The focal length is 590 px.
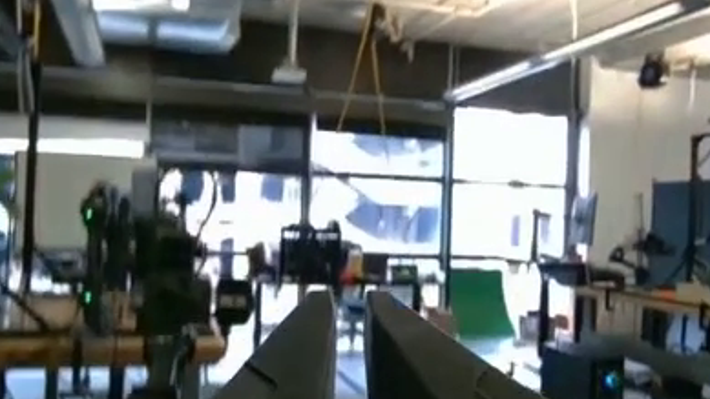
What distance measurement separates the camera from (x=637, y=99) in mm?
5588

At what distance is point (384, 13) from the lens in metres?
5.45

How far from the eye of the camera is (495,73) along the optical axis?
571.2cm

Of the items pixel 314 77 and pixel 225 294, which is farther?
pixel 314 77

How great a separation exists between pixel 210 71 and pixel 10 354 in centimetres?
431.1

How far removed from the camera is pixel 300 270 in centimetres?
451.2

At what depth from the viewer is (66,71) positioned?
5.15 meters

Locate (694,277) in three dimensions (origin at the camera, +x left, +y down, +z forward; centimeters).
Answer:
(-251.4, 59.1, 460.0)

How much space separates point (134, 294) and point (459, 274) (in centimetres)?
469.6

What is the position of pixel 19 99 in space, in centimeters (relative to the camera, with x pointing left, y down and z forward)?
(271.7, -81.6, 460.1)

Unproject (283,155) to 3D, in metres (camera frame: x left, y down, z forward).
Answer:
(0.652, -0.390, 5.345)

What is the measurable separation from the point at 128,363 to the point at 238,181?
3.83 metres

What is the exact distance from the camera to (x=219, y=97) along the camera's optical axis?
534.7 centimetres

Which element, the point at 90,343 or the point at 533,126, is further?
the point at 533,126

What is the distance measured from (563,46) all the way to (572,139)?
87.1 centimetres

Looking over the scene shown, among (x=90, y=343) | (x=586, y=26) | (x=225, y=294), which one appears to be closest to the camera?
(x=225, y=294)

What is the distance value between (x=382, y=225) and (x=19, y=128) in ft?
10.37

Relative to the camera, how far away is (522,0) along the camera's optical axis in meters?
5.17

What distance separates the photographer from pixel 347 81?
559.1 cm

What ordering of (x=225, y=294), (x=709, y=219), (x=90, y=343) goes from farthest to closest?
(x=709, y=219) > (x=90, y=343) > (x=225, y=294)

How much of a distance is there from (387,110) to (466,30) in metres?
1.03

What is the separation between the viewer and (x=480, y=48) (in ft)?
19.31

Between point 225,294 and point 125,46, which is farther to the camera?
point 125,46
